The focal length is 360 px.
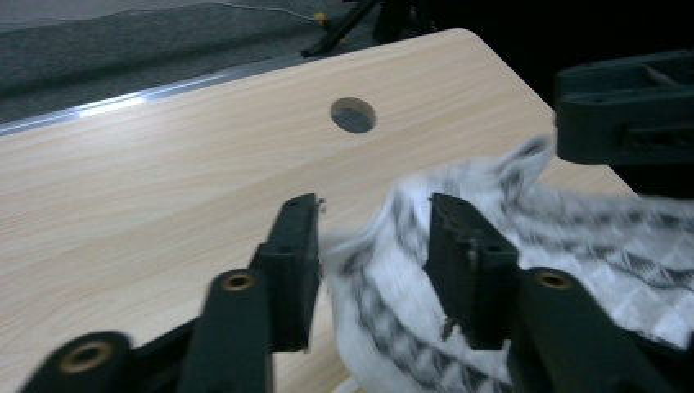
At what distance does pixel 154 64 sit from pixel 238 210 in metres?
1.120

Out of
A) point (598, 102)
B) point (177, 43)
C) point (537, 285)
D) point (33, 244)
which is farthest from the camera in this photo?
point (177, 43)

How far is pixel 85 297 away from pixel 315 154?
0.673 ft

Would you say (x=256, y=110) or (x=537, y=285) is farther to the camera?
(x=256, y=110)

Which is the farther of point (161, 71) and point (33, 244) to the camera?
point (161, 71)

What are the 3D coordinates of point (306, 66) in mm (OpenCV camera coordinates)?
(-45, -144, 393)

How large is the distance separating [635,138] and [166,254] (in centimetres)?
27.7

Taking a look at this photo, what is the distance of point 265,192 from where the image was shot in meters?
0.304

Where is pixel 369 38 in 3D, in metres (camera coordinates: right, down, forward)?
(0.088, -0.638, 1.429)

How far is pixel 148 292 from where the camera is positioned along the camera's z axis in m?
0.246

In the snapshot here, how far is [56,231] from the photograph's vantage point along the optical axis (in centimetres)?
25.2

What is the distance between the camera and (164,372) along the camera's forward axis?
0.063 metres

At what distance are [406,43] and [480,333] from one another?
442 mm

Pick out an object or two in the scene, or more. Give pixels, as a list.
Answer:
- blurred cloth (385, 287)

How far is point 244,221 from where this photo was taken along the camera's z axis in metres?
0.286

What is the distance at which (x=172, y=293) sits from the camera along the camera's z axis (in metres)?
0.248

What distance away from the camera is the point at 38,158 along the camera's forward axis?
0.277 meters

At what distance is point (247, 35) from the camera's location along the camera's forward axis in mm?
1326
